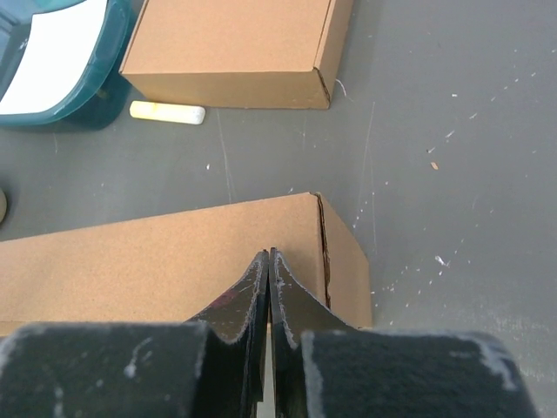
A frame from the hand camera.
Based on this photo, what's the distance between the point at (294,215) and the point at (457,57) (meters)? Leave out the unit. 0.298
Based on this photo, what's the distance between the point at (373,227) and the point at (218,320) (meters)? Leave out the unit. 0.272
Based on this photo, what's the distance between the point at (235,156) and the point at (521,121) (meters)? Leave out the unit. 0.290
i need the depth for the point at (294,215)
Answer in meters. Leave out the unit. 0.160
